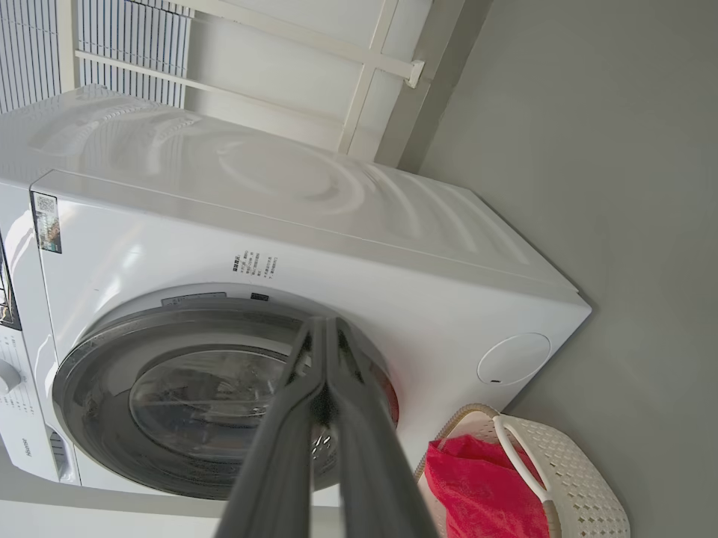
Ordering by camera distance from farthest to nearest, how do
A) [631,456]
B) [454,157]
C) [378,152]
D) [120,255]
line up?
[378,152], [454,157], [631,456], [120,255]

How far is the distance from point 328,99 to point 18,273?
39.03 inches

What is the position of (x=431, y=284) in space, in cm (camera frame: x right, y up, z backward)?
(8.4, -1.8, -44.3)

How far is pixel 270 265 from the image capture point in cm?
40.4

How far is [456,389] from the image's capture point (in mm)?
557

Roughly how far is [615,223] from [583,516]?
0.382 m

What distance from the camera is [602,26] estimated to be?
0.630 m

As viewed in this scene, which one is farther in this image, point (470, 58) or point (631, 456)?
point (470, 58)

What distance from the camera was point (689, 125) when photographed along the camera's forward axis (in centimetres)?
47.3

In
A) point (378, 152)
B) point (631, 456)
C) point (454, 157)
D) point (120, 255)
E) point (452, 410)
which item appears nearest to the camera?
point (120, 255)

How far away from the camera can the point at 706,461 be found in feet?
1.290

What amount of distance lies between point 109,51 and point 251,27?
395 mm

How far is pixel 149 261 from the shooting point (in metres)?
0.382

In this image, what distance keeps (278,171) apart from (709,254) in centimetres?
52.3

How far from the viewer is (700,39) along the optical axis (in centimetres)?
47.4

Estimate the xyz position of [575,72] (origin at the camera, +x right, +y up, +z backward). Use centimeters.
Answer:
(37.5, 34.3, -67.2)

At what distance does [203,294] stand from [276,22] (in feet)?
2.972

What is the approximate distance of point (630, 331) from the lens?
50.2 cm

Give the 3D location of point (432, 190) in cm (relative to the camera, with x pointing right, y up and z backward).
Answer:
(13.0, 14.0, -67.6)

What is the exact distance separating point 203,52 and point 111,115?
2.066 feet

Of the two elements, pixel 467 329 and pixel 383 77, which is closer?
pixel 467 329

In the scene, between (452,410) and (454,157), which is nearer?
(452,410)

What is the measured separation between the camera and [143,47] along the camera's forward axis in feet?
3.011
